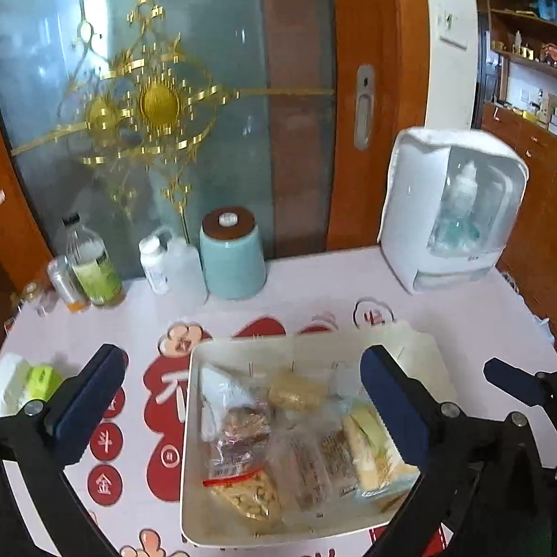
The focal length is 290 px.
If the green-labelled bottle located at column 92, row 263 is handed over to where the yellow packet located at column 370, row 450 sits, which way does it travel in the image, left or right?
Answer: right
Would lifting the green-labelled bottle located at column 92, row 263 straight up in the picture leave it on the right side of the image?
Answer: no
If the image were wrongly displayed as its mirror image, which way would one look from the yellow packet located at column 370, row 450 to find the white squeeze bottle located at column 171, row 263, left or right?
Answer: right
